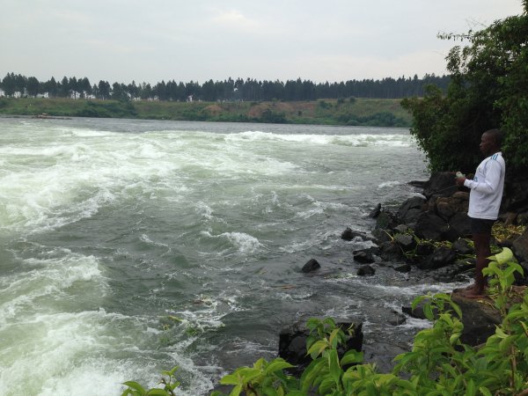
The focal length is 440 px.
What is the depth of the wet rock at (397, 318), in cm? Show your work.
Edges: (390, 317), (405, 321)
Physical size ≈ 25.2 cm
Size in the image = √((405 - 390)² + (321 - 317)²) = 16 px
Distance from the camera = focal length · physical size / size in the image = 440 · 25.2 / 16 = 693.0 cm
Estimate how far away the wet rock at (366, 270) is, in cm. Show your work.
Edges: (357, 270), (375, 270)
Physical size ≈ 39.7 cm
Size in the image = 375 - 357 = 18 px
Distance from the camera = focal length · physical size / size in the image = 440 · 39.7 / 18 = 970.4 cm
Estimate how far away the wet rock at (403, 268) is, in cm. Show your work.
Edges: (394, 269), (411, 267)
Physical size ≈ 37.6 cm
Size in the image = √((411 - 394)² + (269 - 267)²) = 17 px
Distance from the camera = focal length · physical size / size in the image = 440 · 37.6 / 17 = 973.2 cm
